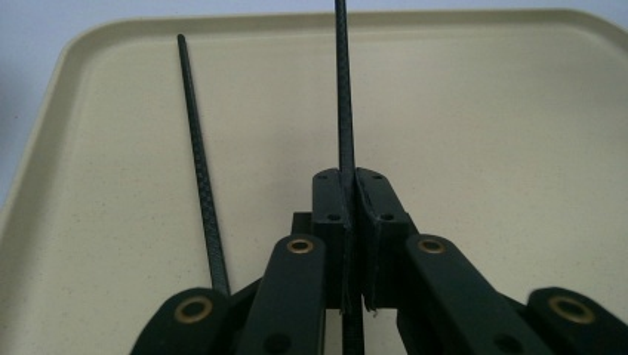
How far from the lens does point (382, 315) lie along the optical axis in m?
0.09

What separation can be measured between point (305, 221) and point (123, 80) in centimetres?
14.2

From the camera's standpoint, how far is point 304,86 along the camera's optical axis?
0.594 feet

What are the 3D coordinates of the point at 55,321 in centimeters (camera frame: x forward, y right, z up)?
(9.8, -7.9, -4.4)

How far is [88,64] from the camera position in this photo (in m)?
0.17

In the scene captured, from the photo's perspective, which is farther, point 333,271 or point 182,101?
point 182,101

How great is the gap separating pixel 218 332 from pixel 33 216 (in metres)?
0.11

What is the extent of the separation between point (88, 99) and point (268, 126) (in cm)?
9.0

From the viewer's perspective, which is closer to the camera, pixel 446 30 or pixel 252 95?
pixel 252 95

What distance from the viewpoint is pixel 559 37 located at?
0.816 feet

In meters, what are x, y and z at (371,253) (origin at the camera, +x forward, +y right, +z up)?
(0.079, 0.014, -0.019)

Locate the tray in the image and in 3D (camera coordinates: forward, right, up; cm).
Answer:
(482, 148), at (16.5, 8.6, 1.5)

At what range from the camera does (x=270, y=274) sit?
0.205ft

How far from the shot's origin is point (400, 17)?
22.6 centimetres

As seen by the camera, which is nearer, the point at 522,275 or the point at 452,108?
the point at 522,275

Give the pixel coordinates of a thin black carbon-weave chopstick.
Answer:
(341,89)

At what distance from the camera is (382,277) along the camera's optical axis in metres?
0.08

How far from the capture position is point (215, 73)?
0.18 m

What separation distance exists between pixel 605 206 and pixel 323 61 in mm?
162
